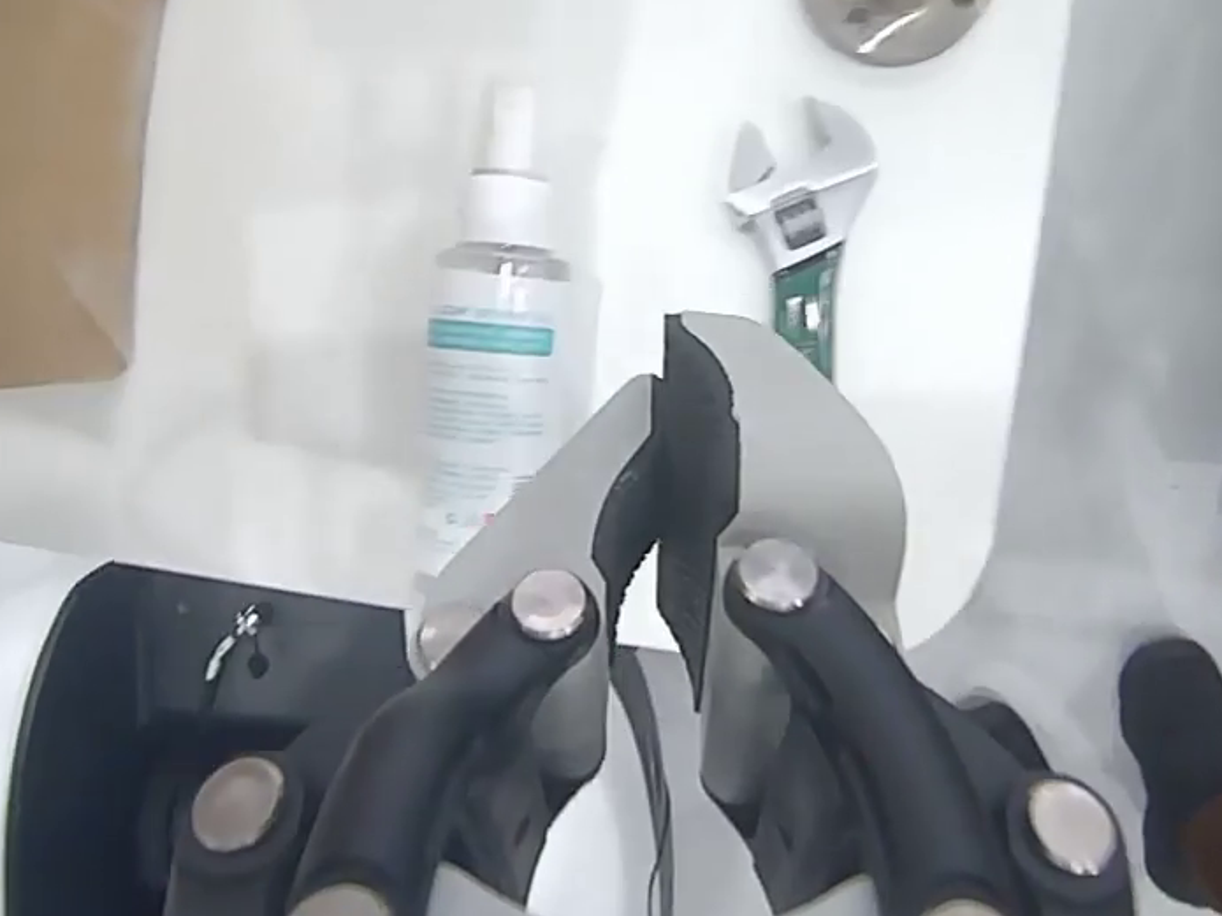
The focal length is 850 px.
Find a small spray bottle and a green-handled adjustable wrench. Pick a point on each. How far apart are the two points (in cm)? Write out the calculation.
Small spray bottle: at (498, 287), depth ≈ 21.9 cm
Green-handled adjustable wrench: at (802, 210), depth ≈ 23.9 cm
Difference in the image plane ≈ 8.5 cm
Depth difference = 23.9 - 21.9 = 2.0 cm
Distance = √(difference in the image plane² + depth difference²) = √(8.5² + 2.0²) = 8.7 cm
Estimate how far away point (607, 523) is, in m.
0.104
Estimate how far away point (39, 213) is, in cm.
22.0
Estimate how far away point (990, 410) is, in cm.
24.5
